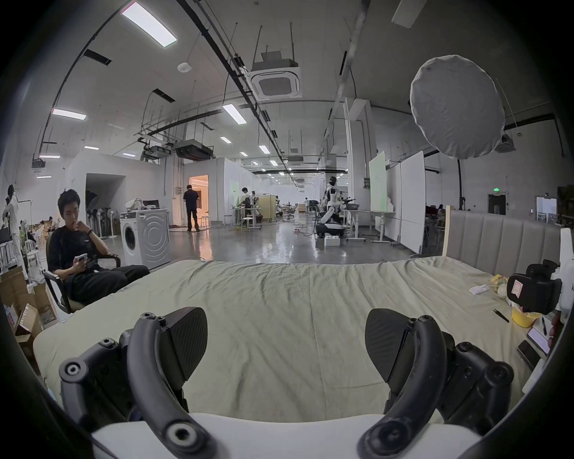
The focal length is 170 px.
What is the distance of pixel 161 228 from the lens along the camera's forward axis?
82.44 inches

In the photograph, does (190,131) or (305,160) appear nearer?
(190,131)

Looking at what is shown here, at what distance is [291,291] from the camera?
2.218 ft

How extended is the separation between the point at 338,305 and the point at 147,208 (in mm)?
2704

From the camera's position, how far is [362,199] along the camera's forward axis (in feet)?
18.273

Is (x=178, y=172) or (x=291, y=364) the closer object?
(x=291, y=364)

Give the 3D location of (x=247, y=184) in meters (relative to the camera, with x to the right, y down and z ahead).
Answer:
(-1.888, -2.153, 7.686)

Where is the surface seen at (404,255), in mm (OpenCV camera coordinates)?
(2064, 454, 2529)

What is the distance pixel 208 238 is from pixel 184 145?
4.071 m

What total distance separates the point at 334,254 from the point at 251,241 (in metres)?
2.189

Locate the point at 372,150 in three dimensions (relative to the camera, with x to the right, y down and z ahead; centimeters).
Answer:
(317.5, -298.3, 538.2)

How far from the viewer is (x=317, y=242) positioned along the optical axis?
3950 millimetres

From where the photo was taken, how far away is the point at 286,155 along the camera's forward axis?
8110 millimetres

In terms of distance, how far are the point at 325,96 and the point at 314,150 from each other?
300.5 centimetres

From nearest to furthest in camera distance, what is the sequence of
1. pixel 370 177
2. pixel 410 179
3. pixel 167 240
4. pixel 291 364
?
pixel 291 364 < pixel 167 240 < pixel 410 179 < pixel 370 177

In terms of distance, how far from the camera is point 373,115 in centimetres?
550.6

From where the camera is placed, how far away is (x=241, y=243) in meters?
4.045

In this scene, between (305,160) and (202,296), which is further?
(305,160)

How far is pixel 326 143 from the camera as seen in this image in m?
7.086

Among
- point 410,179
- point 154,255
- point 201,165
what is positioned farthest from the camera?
point 201,165

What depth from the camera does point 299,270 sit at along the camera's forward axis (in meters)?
0.914

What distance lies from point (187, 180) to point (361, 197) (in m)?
7.406

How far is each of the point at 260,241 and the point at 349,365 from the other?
4.088 m
